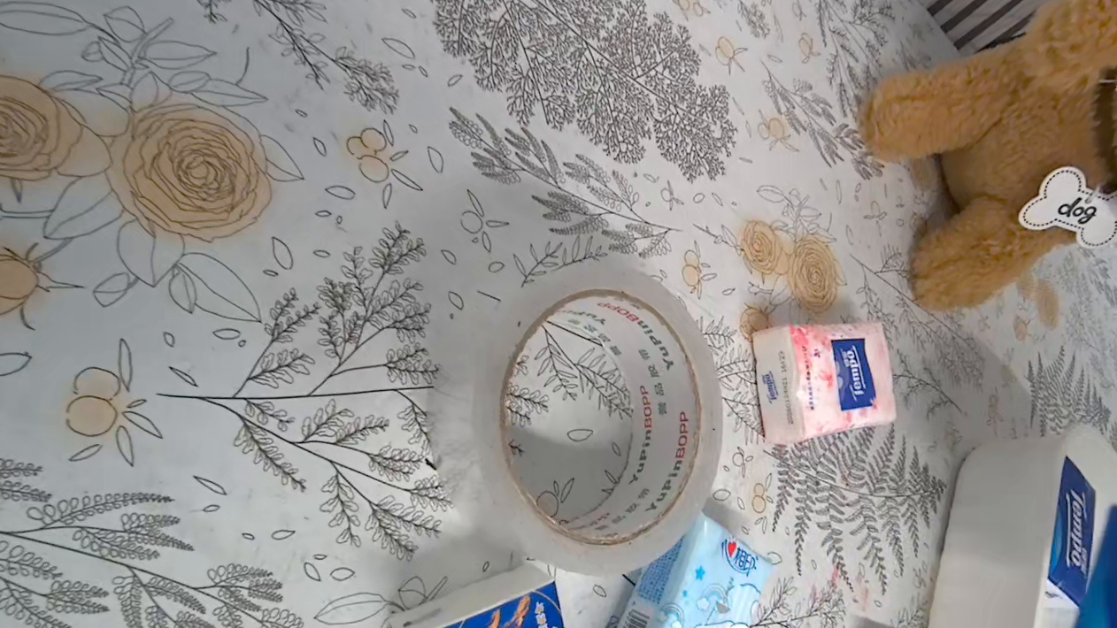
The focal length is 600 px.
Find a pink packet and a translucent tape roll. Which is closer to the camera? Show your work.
Pink packet: at (820, 368), depth ≈ 28.5 cm
Translucent tape roll: at (597, 405), depth ≈ 25.0 cm
Compare the depths: 25.0 < 28.5
Closer to the camera: translucent tape roll
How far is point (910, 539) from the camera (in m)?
0.356
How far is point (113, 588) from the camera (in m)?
0.161
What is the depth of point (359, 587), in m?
0.195
